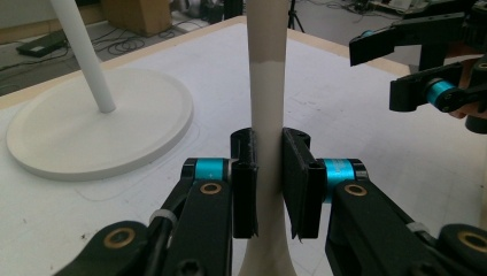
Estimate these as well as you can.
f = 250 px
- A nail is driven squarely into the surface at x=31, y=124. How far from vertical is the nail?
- 1 deg
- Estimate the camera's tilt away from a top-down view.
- 47 deg
